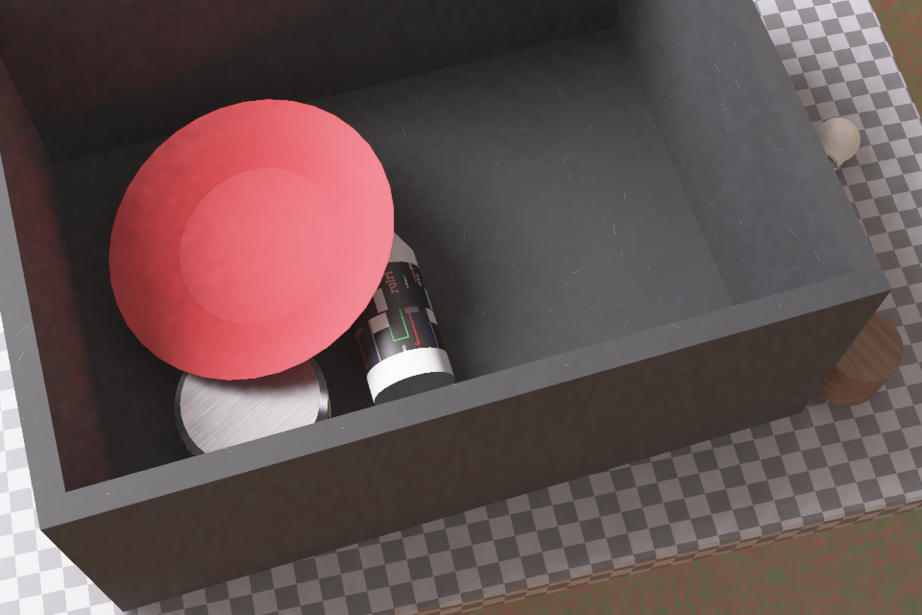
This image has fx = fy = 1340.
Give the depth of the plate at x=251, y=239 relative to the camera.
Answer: 77.3 centimetres
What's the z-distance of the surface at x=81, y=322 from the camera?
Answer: 76.9 centimetres
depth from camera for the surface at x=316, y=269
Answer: 75.8 centimetres
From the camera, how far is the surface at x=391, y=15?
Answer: 80.6 centimetres
